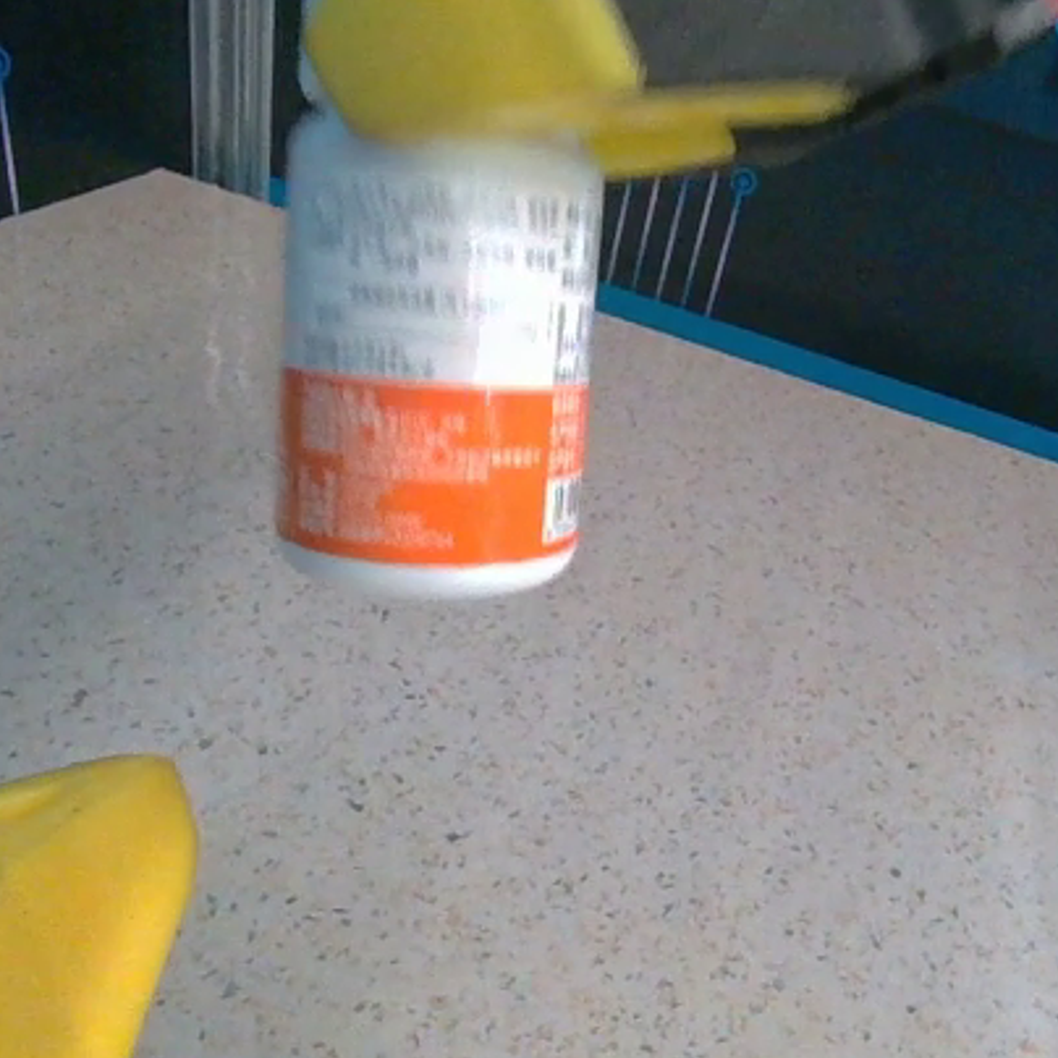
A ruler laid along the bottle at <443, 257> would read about 5.7 centimetres.
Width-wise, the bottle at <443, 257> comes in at 4.0 centimetres.
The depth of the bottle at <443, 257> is 12.5 centimetres.
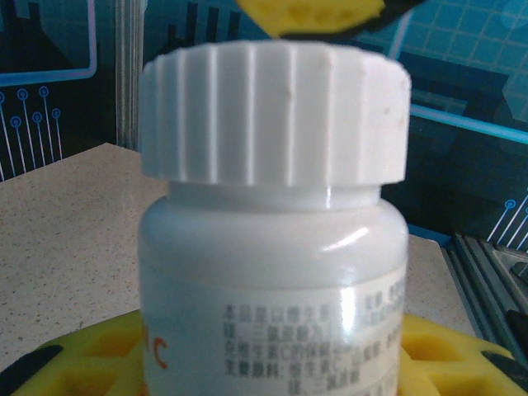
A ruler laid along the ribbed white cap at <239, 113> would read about 4.9 centimetres.
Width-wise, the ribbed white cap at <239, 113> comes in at 2.0 centimetres.
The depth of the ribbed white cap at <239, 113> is 4.7 centimetres.
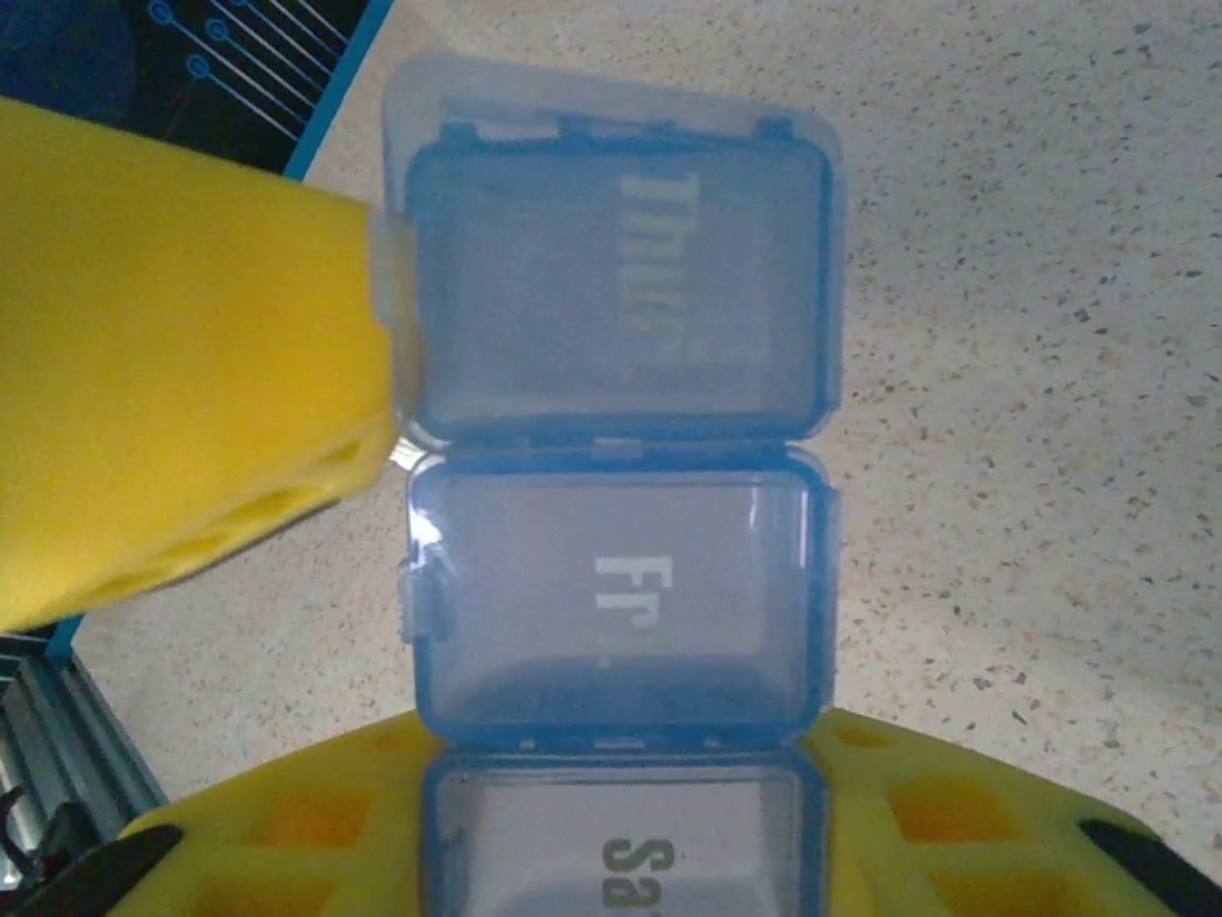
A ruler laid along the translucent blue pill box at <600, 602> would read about 4.1 centimetres.
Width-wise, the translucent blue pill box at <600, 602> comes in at 2.7 centimetres.
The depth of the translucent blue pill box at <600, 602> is 6.9 centimetres.
